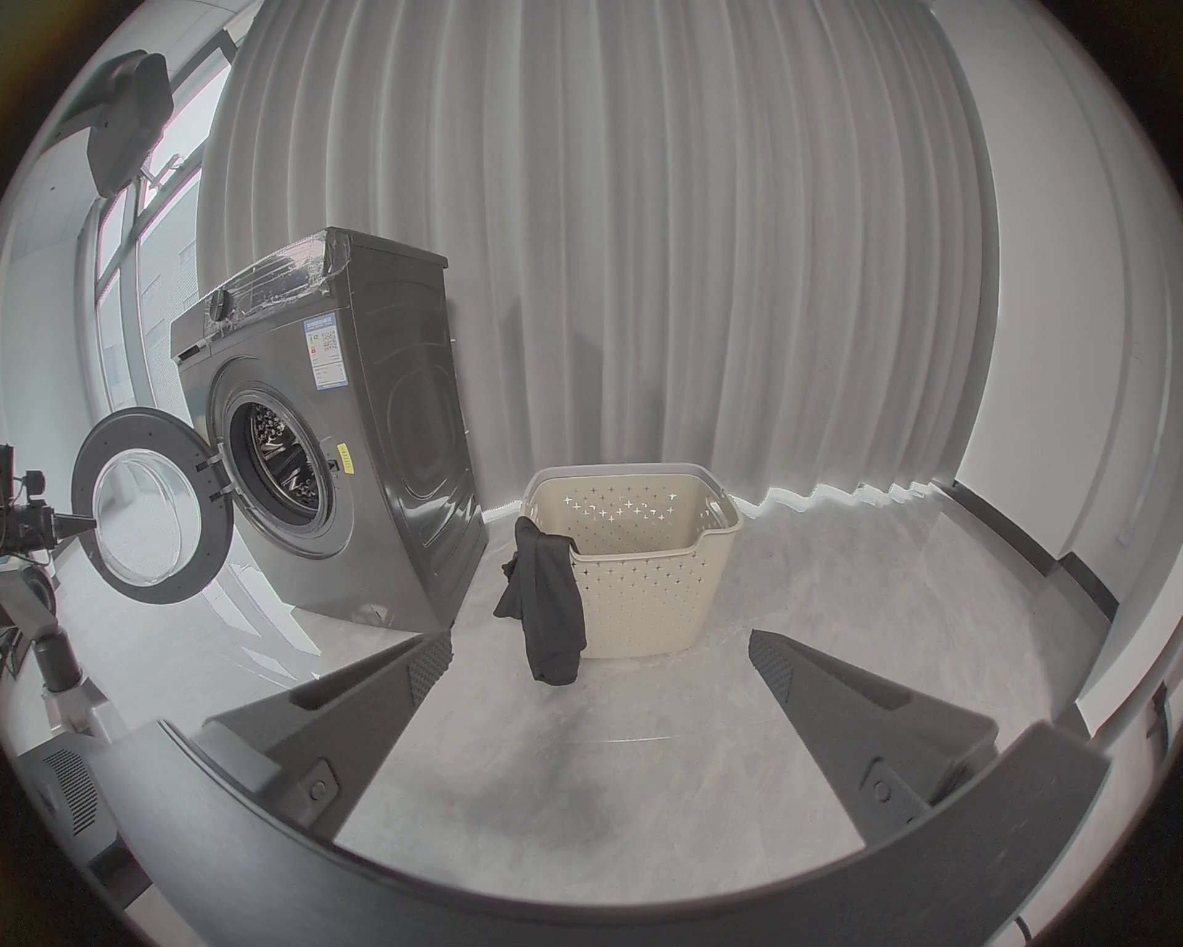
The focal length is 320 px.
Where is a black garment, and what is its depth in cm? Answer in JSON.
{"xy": [540, 597], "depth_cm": 47.2}
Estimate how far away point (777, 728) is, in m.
0.457
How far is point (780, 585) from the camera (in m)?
0.793
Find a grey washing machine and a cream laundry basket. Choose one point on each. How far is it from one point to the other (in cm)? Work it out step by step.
Grey washing machine: pixel (318, 373), depth ≈ 38.7 cm
Cream laundry basket: pixel (655, 531), depth ≈ 76.4 cm
Gap across the image ≈ 64.9 cm
Depth gap = 76.4 − 38.7 = 37.7 cm
Total distance = √(gap across the image² + depth gap²) = √(64.9² + 37.7²) = 75.1 cm
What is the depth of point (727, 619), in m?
0.714
